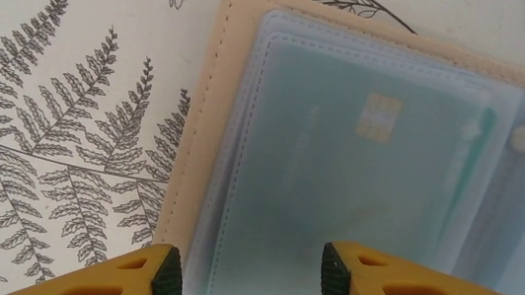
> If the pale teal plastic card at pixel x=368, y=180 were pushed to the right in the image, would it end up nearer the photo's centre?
No
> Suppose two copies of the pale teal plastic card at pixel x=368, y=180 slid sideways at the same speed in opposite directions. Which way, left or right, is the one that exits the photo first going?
Right
